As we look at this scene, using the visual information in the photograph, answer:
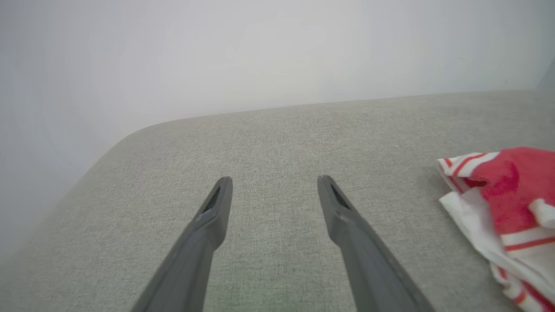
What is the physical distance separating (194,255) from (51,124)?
79.3cm

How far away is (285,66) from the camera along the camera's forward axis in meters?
0.513

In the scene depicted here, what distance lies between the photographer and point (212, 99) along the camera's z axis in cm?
55.5

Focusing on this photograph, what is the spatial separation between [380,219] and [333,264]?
56 mm

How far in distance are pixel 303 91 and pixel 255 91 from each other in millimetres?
122

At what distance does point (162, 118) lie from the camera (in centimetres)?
57.9

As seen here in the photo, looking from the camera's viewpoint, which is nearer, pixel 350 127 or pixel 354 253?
pixel 354 253

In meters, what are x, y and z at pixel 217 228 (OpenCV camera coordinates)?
(-0.022, 0.030, 0.081)

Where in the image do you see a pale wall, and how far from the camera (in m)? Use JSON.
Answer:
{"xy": [216, 52], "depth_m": 0.491}

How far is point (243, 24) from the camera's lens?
0.457 m

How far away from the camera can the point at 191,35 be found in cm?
46.8

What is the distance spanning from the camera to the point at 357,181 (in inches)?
8.45

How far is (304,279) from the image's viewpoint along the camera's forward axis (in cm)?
15.3

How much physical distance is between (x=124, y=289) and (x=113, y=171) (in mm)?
206

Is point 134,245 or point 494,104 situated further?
point 494,104

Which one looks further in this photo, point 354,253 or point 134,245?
point 134,245

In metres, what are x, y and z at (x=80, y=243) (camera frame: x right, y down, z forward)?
(-0.198, 0.097, 0.213)

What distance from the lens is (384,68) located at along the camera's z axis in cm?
52.2
